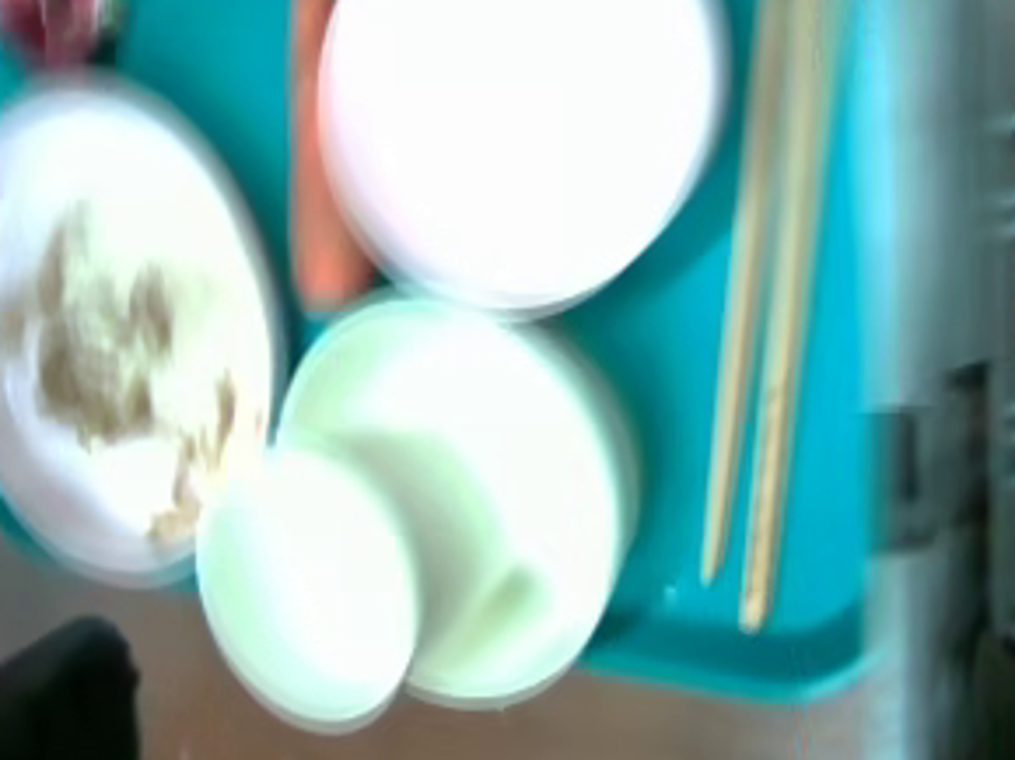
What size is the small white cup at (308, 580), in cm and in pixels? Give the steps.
Actual span ≈ 7.2 cm
Opposite edges: (240, 477), (389, 702)
Apparent span = √((389 - 240)² + (702 - 477)²) = 270 px
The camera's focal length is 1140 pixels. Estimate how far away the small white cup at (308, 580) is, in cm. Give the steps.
Depth = focal length · actual span / apparent span = 1140 · 7.2 / 270 = 30.4 cm
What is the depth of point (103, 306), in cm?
44.8
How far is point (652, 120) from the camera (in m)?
0.295
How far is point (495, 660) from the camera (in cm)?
33.3
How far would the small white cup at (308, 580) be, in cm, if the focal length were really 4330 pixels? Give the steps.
Depth = focal length · actual span / apparent span = 4330 · 7.2 / 270 = 115.5 cm
